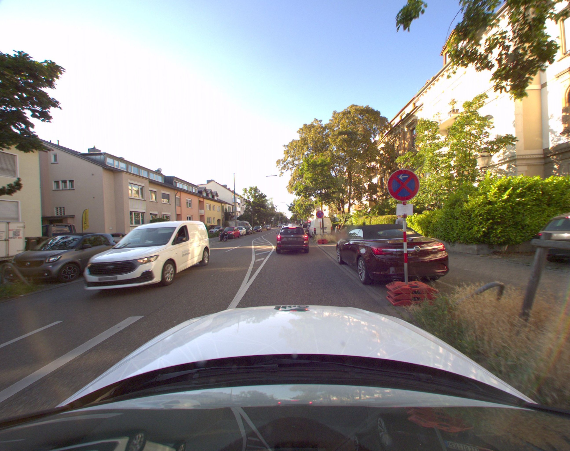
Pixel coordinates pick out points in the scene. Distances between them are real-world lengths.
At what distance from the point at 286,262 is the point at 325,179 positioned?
9.89m

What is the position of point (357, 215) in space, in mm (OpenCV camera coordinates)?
(7059, -867, 22082)

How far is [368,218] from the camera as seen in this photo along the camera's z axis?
18.1 metres

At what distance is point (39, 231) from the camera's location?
15779 mm

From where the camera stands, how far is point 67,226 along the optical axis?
18101 millimetres

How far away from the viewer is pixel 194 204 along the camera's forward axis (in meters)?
41.1

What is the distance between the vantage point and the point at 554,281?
4.63m

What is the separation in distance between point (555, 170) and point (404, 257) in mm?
14724

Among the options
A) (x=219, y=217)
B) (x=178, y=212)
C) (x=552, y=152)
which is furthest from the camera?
(x=219, y=217)

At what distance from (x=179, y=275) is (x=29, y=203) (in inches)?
711

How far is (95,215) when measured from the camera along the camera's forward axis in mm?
21289

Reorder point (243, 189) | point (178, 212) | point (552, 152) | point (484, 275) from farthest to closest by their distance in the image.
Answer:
point (243, 189) → point (178, 212) → point (552, 152) → point (484, 275)

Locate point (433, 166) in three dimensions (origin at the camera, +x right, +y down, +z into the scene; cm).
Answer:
(816, -318, 1200)

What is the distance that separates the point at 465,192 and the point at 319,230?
12.3 meters

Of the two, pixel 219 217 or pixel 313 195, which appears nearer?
pixel 313 195

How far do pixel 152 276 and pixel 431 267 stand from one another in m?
6.52

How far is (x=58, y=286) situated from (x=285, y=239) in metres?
7.89

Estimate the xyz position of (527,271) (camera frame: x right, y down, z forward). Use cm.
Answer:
(263, 51, 235)

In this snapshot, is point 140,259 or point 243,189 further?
point 243,189

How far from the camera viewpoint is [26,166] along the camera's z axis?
15.2 meters

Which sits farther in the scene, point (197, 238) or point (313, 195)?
point (313, 195)

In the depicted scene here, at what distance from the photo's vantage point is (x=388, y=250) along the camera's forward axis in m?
4.61

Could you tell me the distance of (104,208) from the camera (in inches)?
842
